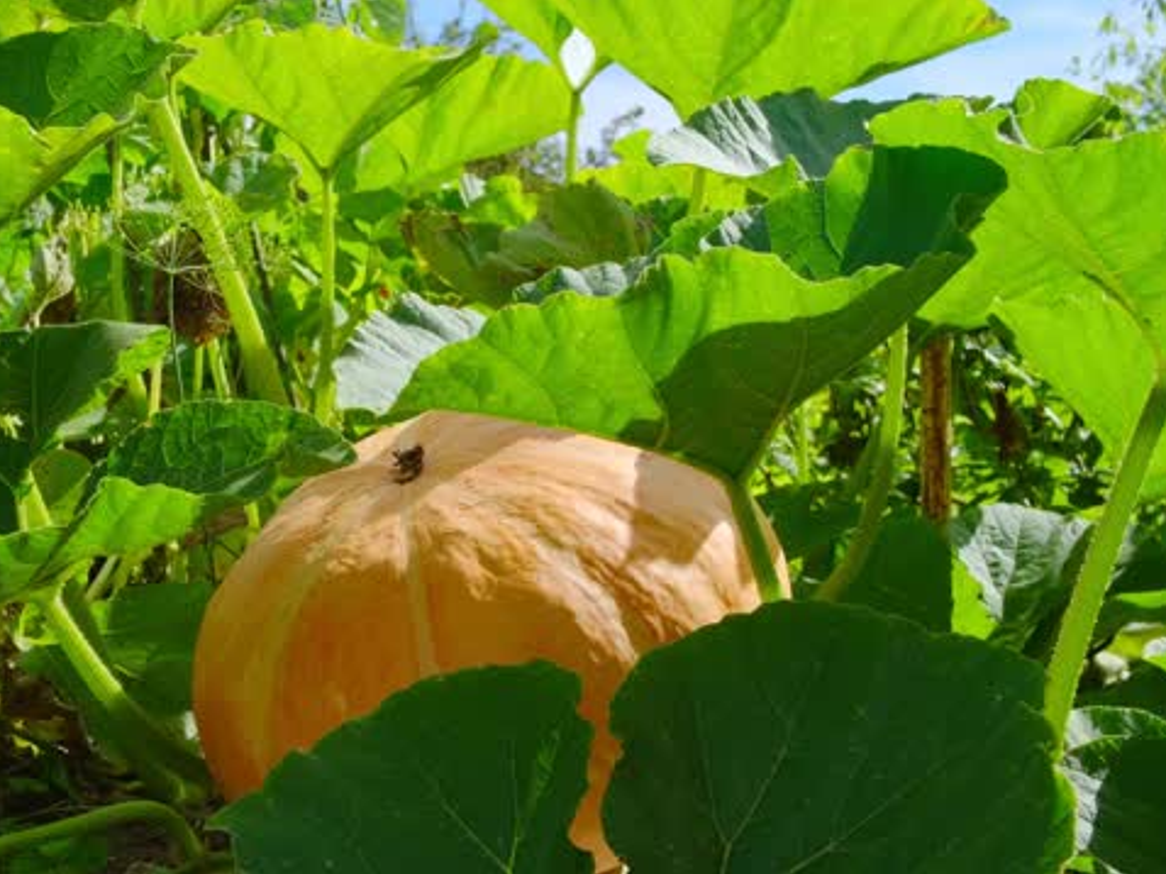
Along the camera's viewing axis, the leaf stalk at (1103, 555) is 1.33 meters out.
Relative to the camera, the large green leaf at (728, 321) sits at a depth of 1.32 meters.
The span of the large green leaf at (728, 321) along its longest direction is 0.33 meters.
